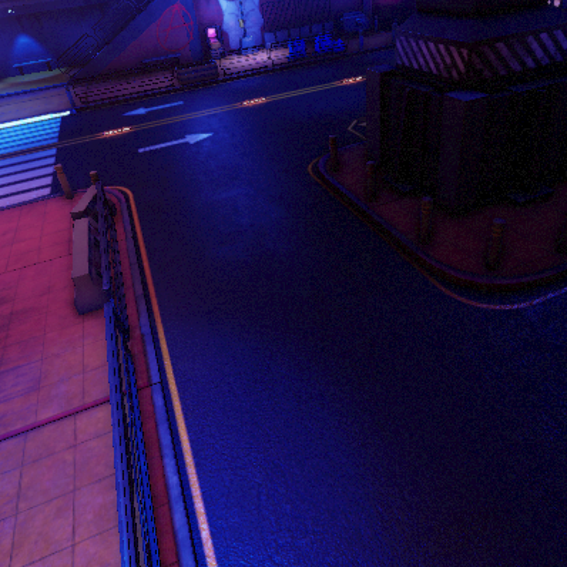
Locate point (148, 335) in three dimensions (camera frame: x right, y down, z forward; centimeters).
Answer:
(-245, 90, 852)

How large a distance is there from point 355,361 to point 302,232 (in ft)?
13.8

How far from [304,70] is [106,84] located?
11.8 m

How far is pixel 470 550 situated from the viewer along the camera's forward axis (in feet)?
17.9

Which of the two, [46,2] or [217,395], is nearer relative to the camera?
[217,395]

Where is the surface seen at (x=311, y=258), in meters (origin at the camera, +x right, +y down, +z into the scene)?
(0.62, -0.59, 10.14)

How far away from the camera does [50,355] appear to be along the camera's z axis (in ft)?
27.6

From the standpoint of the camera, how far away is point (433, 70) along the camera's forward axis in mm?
10083

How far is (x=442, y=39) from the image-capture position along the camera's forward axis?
9465 mm

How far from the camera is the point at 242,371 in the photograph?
7.86 metres

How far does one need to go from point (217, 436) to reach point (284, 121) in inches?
545

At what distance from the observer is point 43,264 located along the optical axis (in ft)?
35.7

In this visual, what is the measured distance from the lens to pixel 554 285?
8560 millimetres

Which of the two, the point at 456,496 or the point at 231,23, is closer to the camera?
the point at 456,496

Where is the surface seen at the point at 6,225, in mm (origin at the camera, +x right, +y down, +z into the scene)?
(-7718, -1657, 12695)

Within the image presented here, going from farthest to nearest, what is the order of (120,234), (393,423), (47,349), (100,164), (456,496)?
(100,164) → (120,234) → (47,349) → (393,423) → (456,496)

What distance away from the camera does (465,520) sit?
18.7 ft

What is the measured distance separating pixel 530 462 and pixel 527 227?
5.52 metres

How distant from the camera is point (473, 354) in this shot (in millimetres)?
7557

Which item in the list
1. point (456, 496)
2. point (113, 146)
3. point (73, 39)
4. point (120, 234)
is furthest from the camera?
point (73, 39)

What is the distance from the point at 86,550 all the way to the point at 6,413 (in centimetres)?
289

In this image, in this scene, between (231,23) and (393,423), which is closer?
(393,423)

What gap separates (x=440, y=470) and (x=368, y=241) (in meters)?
5.42
